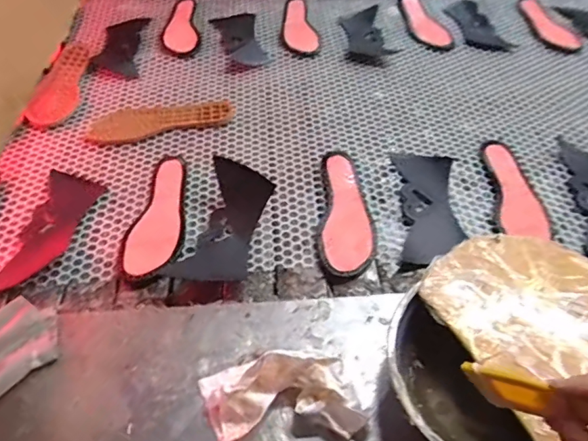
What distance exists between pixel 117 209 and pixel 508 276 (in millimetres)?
513

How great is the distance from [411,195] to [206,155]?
0.32 meters

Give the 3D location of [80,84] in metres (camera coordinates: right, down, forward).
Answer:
(-0.396, -0.252, 0.882)

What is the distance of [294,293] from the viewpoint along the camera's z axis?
587mm

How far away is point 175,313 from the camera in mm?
537

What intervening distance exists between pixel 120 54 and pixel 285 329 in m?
0.71

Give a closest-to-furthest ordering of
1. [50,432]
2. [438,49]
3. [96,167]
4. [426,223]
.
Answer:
[50,432]
[426,223]
[96,167]
[438,49]

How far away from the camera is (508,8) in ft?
3.37

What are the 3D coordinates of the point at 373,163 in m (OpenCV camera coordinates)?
(0.123, -0.089, 0.736)

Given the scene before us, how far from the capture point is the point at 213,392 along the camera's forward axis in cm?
45.9

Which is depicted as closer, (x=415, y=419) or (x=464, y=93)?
(x=415, y=419)

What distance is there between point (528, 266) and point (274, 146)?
1.394 ft

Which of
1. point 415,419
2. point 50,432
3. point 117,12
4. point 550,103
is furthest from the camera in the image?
point 117,12

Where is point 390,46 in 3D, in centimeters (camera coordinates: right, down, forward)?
(19.4, -34.7, 94.9)

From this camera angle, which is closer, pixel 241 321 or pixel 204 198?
pixel 241 321

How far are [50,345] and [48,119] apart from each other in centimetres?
46.3

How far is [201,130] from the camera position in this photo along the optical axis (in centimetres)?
79.0

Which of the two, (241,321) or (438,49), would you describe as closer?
(241,321)

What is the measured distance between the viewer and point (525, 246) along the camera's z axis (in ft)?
1.69

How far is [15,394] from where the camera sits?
0.47m

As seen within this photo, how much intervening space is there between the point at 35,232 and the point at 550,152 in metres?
0.78

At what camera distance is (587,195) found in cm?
69.3

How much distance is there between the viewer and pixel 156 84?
877 millimetres
